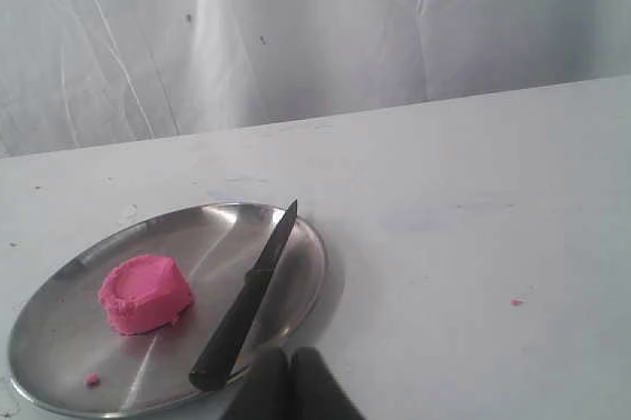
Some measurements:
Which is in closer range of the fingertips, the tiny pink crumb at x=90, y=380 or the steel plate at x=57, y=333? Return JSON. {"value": "tiny pink crumb"}
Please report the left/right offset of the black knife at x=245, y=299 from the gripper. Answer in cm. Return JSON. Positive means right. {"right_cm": -2.3}
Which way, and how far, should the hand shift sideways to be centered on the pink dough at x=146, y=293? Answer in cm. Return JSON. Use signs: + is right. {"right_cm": -10.1}
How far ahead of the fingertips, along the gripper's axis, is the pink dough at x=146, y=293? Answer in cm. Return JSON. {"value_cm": 28.5}
